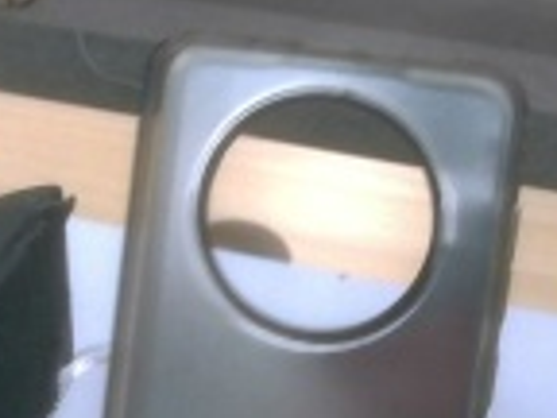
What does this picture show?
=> A blurry close-up of a grey phone case with a large circular camera cutout, in front of a pale wooden surface and something white.
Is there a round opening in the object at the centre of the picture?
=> Yes, there is
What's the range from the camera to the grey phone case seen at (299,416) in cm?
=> 17.6
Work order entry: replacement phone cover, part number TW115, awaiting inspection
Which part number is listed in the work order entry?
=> TW115
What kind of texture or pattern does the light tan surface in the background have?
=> Wood grain
